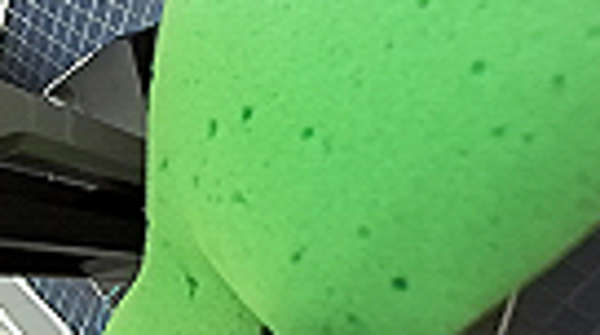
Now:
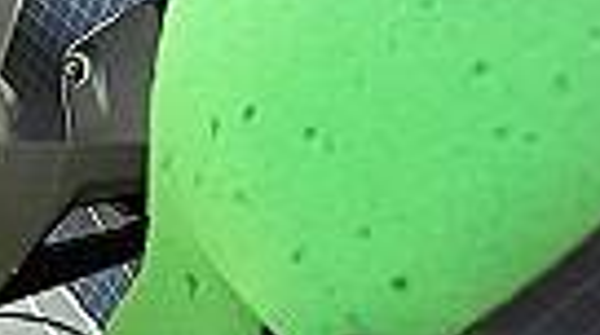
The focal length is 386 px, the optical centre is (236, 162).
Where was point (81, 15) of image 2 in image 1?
[61, 50]
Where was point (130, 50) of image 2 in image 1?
[107, 92]
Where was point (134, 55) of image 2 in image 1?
[112, 97]
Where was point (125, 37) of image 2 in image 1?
[102, 78]
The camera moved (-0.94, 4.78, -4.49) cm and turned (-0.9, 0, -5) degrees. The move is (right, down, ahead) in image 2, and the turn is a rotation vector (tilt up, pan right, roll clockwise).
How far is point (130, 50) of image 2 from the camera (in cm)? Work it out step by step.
Match in image 1: (107, 92)
Lens distortion: small
With the camera's turn undone = (107, 92) rotated by (0.9, 0, 5) degrees = (113, 75)
Parallax in y = 75 - 50 = 25 px
Pixels from centre = 75 - 162 = -87 px
Depth = (focal length × move down - pixels from centre × move ahead) / parallax = (386 × 4.78 - (-87) × (-4.49)) / 25 = (1845.08 - 390.63) / 25 = 1454.45 / 25 = 58.2 cm
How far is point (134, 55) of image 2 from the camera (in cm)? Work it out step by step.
Match in image 1: (112, 97)
Lens distortion: small
With the camera's turn undone = (112, 97) rotated by (0.9, 0, 5) degrees = (118, 80)
Parallax in y = 80 - 55 = 25 px
Pixels from centre = 80 - 162 = -82 px
Depth = (focal length × move down - pixels from centre × move ahead) / parallax = (386 × 4.78 - (-82) × (-4.49)) / 25 = (1845.08 - 368.18) / 25 = 1476.9 / 25 = 59.1 cm
